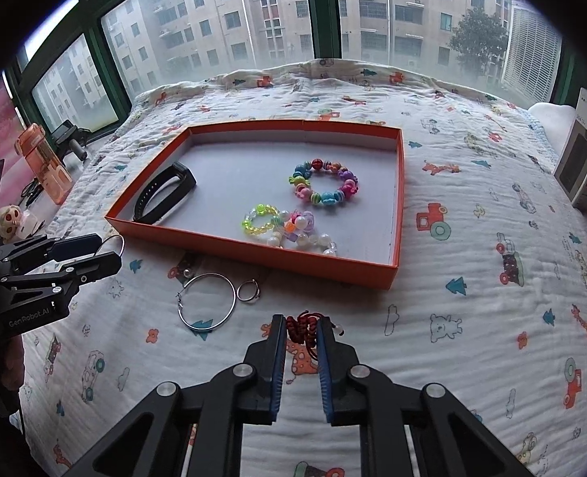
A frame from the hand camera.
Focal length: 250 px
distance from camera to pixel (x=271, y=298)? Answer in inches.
6.9 inches
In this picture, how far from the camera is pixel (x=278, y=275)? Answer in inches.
7.3 inches
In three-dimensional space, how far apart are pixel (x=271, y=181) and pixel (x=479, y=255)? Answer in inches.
8.3 inches
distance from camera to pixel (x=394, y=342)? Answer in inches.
5.6 inches
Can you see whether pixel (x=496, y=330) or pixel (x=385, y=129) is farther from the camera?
pixel (x=385, y=129)
